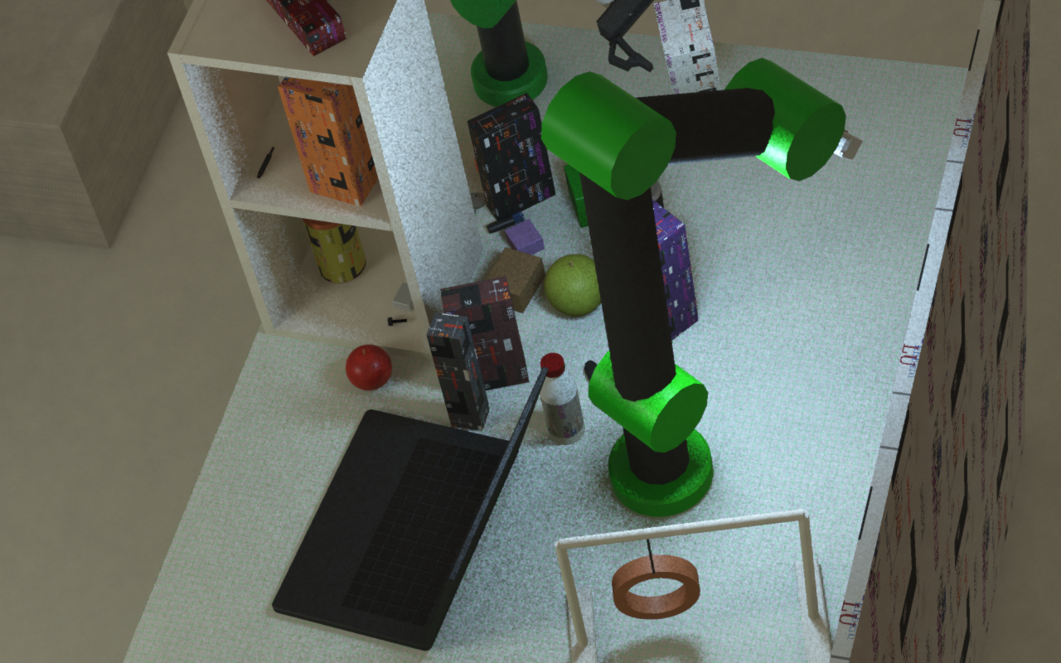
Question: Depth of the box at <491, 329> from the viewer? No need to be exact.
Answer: 3.4 m

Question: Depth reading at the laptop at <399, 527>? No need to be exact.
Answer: 3.4 m

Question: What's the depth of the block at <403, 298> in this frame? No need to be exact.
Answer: 3.6 m

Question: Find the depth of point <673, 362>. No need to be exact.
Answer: 3.2 m

